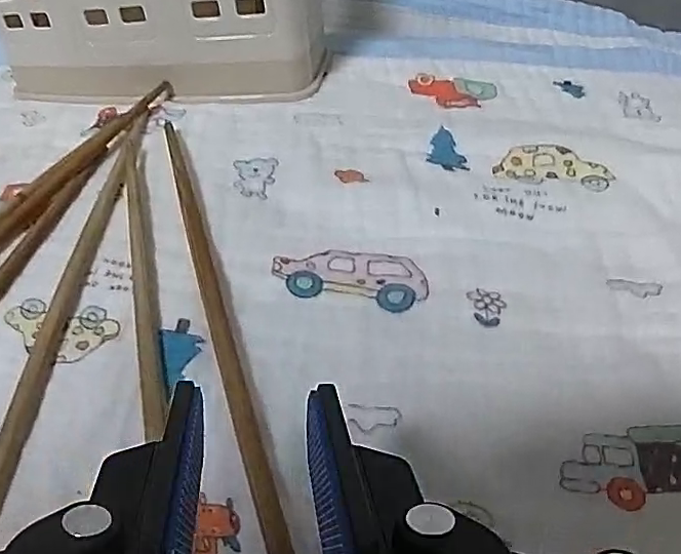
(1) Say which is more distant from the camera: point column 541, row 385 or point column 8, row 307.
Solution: point column 8, row 307
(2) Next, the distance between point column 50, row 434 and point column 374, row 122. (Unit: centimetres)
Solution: 20.1
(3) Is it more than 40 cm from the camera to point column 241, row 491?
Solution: no
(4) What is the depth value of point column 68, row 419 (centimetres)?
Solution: 18.6
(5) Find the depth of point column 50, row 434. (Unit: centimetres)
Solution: 18.2
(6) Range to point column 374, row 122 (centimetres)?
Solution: 29.6
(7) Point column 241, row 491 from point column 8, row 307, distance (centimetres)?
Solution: 12.4
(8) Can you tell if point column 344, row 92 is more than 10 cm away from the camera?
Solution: yes
